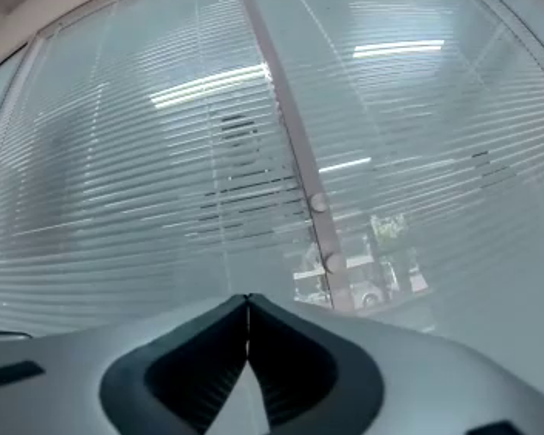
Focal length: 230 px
Q1. Depth difference? pixel 79,37 vs. pixel 341,188. In meters, please. No need to be exact. Use a full sentence.
A1. Along the viewing axis, pixel 79,37 lies beyond pixel 341,188 by 0.21m.

Q2. Depth difference? pixel 107,22 vs. pixel 308,239. In meters, please. No need to be exact. Use a full sentence.
A2. Along the viewing axis, pixel 107,22 lies beyond pixel 308,239 by 0.22m.

Q3. Could you estimate how far pixel 270,229 is from the camera? In meters, please. No need to be exact. Use a full sentence.
A3. The depth at pixel 270,229 is 0.41m.

Q4. Depth reading at pixel 57,296? In meters, please. No need to be exact. Use a full sentence.
A4. The depth at pixel 57,296 is 0.40m.

